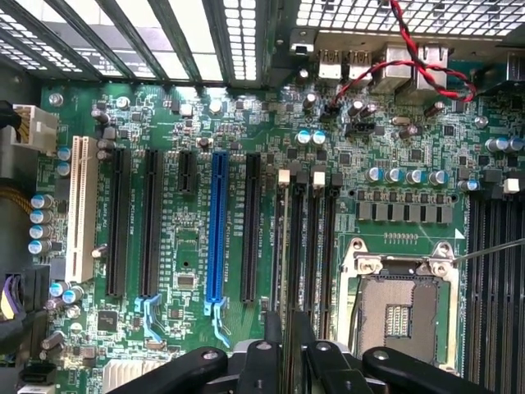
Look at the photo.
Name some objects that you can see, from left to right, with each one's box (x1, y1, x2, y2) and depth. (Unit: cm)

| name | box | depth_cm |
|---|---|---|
| white power connector | [11, 104, 59, 155] | 18.4 |
| green computer motherboard | [42, 84, 523, 394] | 20.6 |

